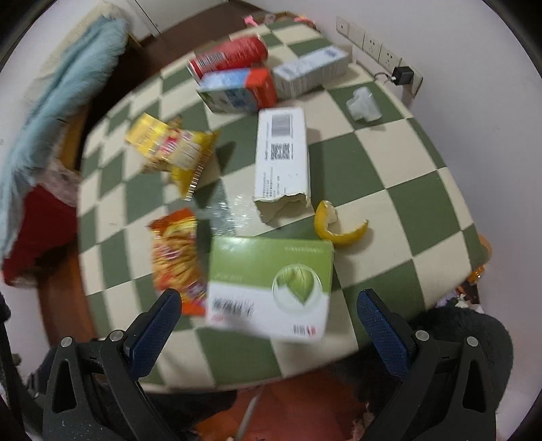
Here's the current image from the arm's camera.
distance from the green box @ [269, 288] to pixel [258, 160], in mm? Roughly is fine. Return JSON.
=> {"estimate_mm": 108}
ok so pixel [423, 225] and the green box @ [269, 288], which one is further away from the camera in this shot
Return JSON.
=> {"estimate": "pixel [423, 225]"}
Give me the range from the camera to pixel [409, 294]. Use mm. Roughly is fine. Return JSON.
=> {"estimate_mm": 161}
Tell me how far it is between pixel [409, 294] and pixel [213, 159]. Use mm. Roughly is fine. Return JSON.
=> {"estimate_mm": 253}
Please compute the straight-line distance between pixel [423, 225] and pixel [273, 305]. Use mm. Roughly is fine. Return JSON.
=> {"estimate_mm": 166}
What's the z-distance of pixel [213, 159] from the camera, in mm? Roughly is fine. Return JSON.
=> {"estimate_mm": 225}
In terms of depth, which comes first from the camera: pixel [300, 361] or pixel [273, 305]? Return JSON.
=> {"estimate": "pixel [273, 305]"}
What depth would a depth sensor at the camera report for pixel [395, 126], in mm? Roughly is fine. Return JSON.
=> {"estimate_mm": 191}
